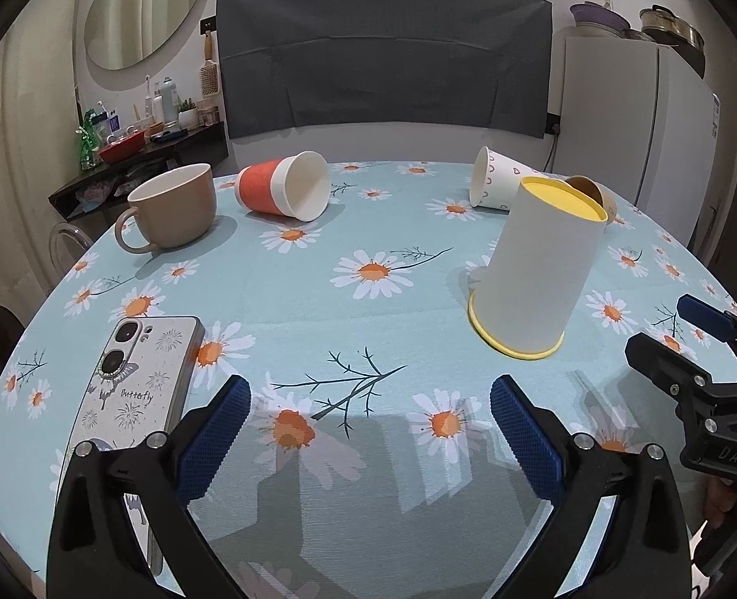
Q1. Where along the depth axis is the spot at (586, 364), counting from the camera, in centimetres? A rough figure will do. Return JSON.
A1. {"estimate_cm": 15}

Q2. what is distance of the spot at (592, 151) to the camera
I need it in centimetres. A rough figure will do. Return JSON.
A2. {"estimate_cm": 72}

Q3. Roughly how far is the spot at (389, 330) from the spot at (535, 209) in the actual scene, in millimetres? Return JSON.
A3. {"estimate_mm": 109}

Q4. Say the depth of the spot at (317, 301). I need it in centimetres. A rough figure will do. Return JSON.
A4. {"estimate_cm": 20}

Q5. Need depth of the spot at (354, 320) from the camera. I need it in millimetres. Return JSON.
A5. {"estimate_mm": 189}

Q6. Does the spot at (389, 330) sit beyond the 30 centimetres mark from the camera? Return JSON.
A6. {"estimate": false}

